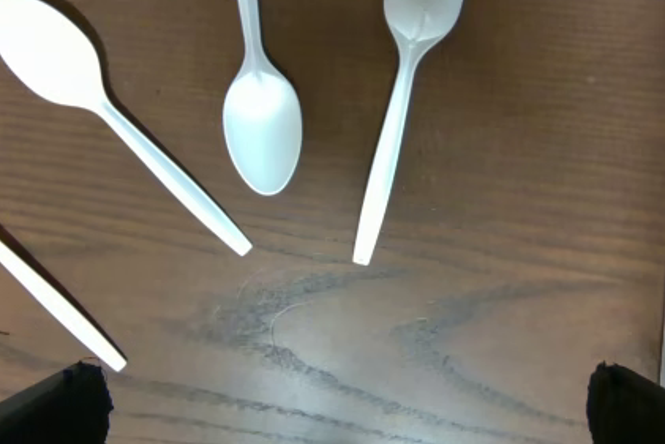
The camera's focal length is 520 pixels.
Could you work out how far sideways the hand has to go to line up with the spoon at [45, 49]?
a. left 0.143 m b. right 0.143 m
a
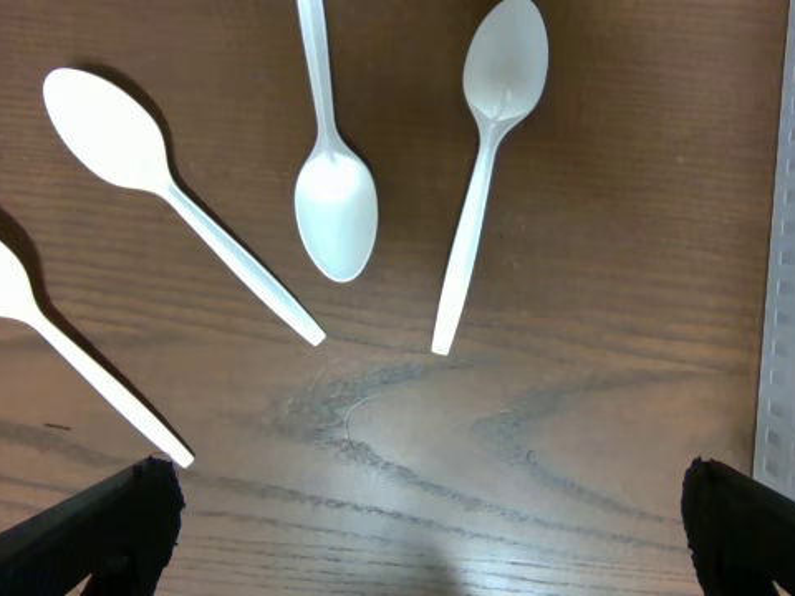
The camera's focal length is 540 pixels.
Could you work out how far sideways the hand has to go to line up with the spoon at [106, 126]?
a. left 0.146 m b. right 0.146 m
a
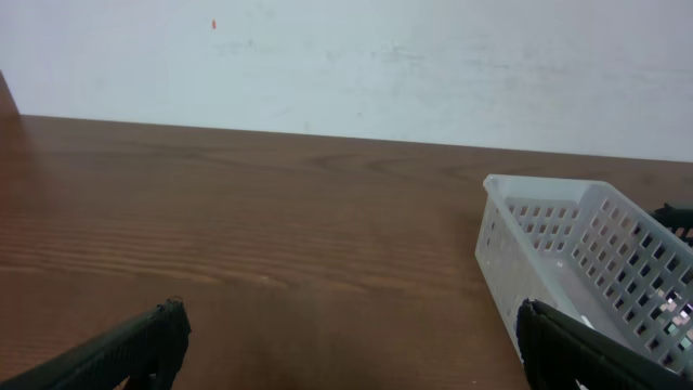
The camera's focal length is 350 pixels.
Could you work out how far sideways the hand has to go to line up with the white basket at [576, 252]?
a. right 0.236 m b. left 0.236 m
a
